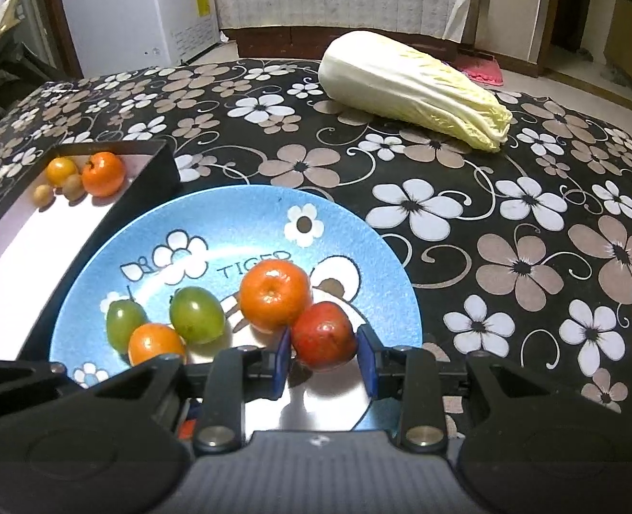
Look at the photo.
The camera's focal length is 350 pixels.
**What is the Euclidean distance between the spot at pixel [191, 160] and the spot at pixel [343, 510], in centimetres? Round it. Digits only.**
33

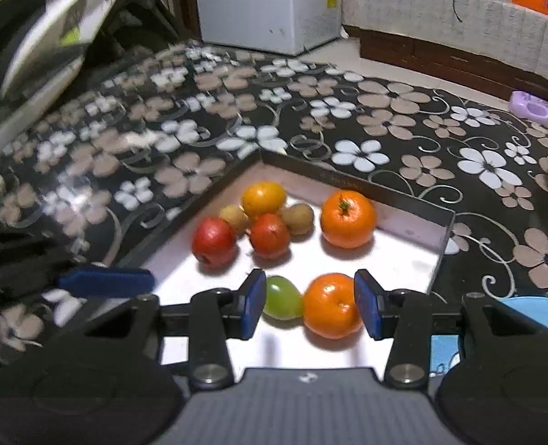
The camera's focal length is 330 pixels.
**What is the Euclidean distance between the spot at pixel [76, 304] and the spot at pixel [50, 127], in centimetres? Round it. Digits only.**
41

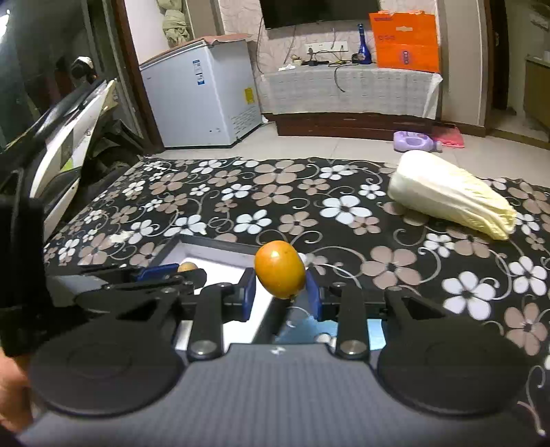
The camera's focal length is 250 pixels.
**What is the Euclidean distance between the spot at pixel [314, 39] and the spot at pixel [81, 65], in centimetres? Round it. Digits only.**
168

